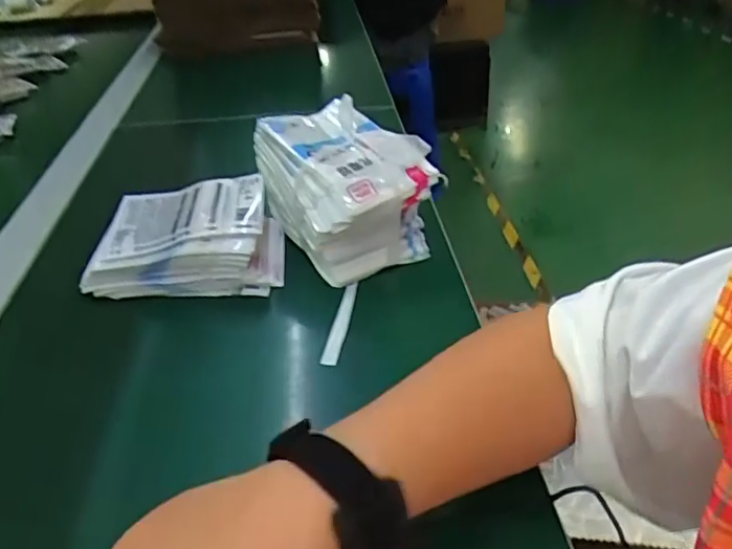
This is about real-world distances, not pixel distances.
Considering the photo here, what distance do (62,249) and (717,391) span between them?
1.042 meters

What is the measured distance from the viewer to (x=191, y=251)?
52.1 cm

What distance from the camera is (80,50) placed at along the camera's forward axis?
1199 mm

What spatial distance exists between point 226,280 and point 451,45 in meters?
2.132

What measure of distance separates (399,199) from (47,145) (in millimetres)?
908

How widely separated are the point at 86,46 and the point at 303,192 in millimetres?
925

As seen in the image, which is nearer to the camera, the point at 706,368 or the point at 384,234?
the point at 706,368

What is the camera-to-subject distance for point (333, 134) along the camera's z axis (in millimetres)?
568

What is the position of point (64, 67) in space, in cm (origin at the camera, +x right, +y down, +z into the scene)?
(-54.2, -37.2, 110.0)

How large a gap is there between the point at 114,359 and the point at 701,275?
45.1cm

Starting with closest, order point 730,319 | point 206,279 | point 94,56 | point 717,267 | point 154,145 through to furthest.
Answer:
1. point 730,319
2. point 717,267
3. point 206,279
4. point 154,145
5. point 94,56

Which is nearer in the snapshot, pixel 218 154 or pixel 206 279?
pixel 206 279

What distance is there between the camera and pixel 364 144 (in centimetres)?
55.2

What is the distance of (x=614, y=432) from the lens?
0.313m

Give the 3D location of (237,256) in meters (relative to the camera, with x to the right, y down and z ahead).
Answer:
(-0.109, -0.016, 0.520)

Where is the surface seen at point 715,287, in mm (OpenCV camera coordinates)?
(160, 6, 285)

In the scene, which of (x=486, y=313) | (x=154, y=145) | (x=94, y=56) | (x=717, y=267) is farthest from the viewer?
(x=94, y=56)

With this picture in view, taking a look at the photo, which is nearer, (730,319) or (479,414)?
(730,319)

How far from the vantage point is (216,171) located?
3.191 feet

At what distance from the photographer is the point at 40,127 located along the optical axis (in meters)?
1.092

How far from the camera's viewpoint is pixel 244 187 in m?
0.598

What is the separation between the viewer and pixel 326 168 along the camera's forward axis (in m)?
0.522

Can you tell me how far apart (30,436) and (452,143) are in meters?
2.317
